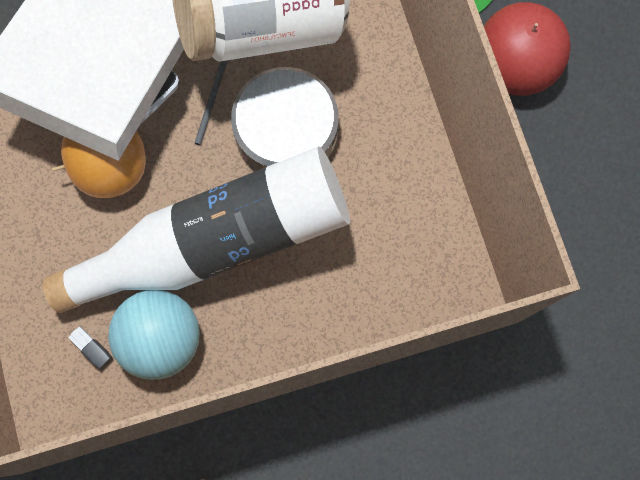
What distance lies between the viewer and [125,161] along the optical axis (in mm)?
656

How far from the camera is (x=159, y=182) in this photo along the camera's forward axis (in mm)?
710

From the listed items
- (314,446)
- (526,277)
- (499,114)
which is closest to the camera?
(499,114)

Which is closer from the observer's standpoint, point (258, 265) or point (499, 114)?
point (499, 114)

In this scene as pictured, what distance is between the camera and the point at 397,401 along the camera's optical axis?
676mm

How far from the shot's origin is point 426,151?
0.716m

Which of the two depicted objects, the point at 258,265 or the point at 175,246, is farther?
the point at 258,265

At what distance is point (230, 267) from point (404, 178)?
0.558 feet

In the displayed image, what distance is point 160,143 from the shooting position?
71.7 cm

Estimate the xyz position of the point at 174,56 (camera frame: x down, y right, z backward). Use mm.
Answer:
(-138, -110, -659)

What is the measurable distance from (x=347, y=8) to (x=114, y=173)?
0.211 metres

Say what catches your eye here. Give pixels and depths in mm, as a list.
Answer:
- ball (153, 334): 618 mm
- can (283, 116): 686 mm

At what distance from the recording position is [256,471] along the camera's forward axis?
665 mm

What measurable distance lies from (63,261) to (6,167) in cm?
9.3

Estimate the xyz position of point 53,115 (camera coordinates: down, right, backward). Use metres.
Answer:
(-0.087, -0.186, -0.611)

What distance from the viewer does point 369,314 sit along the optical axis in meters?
0.688

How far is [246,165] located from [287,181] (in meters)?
0.118

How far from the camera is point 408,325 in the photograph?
0.686m
